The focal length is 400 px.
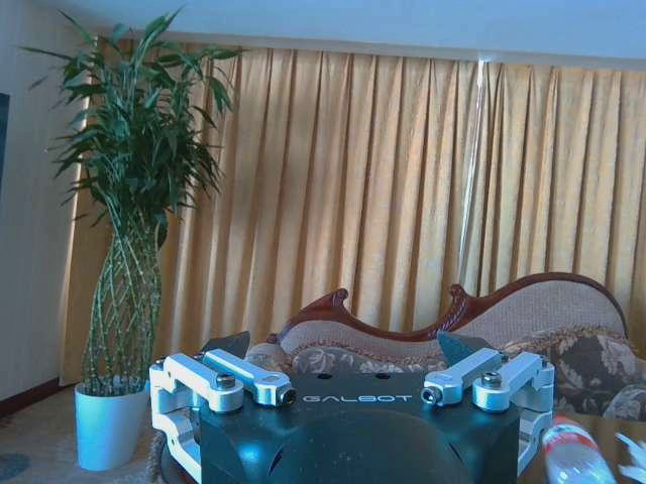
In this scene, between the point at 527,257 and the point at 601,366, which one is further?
the point at 527,257

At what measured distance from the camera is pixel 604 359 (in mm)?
1596

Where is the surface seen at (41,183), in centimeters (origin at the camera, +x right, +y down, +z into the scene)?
(-165.9, -38.1, 231.3)

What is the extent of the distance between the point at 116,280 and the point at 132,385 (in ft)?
1.677

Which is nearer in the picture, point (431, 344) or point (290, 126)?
point (431, 344)

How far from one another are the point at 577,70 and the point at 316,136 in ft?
5.557

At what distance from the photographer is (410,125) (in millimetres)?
2509

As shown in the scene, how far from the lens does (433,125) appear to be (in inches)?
98.18

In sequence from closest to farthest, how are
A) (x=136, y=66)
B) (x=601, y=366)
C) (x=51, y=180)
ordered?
1. (x=601, y=366)
2. (x=136, y=66)
3. (x=51, y=180)

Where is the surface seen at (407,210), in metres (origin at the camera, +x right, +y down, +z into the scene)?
(0.517, -0.235, 2.485)

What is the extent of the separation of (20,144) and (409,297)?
238.5 cm

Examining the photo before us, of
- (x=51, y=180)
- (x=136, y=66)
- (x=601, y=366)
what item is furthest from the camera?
(x=51, y=180)

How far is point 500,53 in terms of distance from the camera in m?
2.357

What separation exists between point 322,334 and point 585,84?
2270mm

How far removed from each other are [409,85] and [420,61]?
0.167m

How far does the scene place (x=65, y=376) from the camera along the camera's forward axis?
260.8 cm

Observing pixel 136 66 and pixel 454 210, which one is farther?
pixel 454 210

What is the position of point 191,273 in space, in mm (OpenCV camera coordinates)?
(-861, 168, 2567)

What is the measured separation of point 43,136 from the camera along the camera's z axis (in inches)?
90.38

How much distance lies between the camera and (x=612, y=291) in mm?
2424

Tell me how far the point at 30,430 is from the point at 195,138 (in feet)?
6.179

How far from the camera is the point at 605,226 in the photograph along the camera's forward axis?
95.45 inches

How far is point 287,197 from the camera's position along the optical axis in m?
2.552
